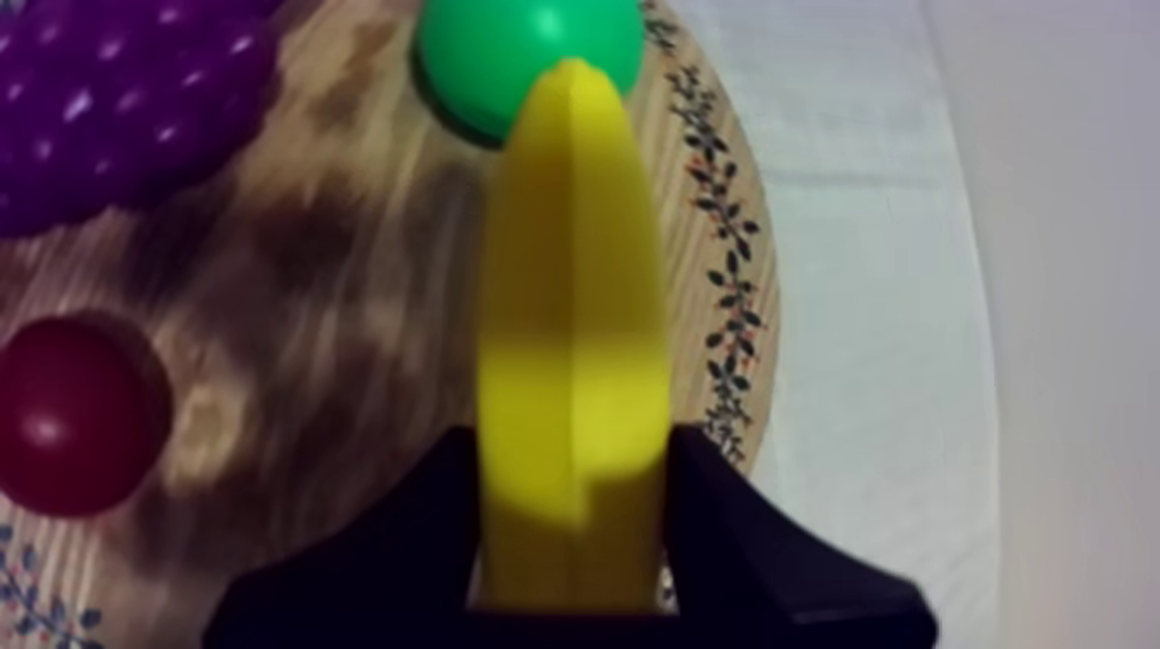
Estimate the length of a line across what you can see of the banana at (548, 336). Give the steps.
Actual size ≈ 3.4 cm
Endpoints: (477, 338), (665, 335)
Apparent size = √((665 − 477)² + (338 − 335)²) = 188 px
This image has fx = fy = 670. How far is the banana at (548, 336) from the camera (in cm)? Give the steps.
Distance = focal length × actual size ÷ apparent size = 670 × 3.4 ÷ 188 = 12.1 cm
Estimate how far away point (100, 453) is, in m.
0.113
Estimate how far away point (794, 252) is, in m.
0.269
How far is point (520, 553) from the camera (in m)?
0.114
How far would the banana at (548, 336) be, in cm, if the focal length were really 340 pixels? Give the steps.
Distance = focal length × actual size ÷ apparent size = 340 × 3.4 ÷ 188 = 6.1 cm
